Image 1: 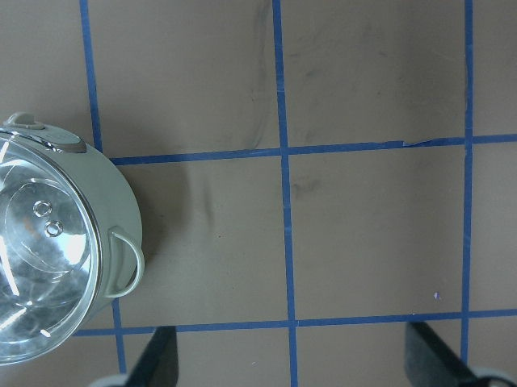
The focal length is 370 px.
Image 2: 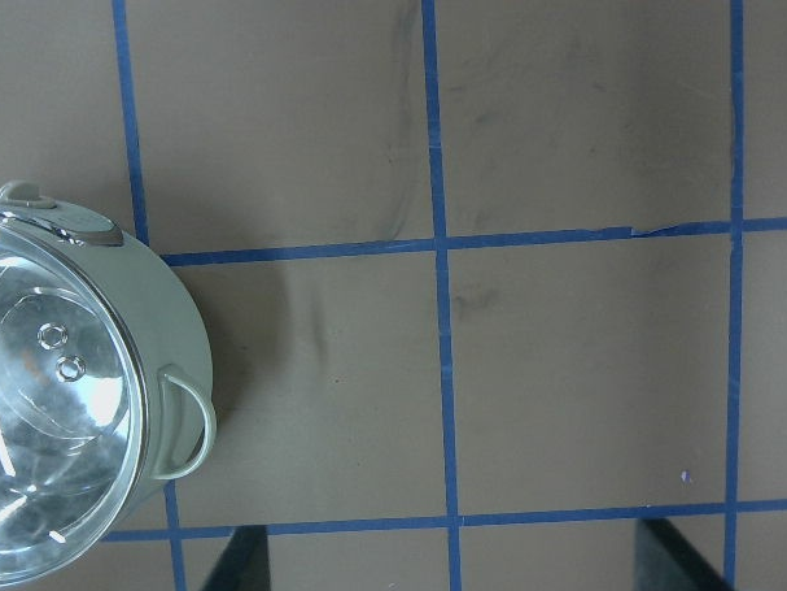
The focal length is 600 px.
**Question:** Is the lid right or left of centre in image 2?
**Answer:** Left

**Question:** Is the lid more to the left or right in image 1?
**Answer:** Left

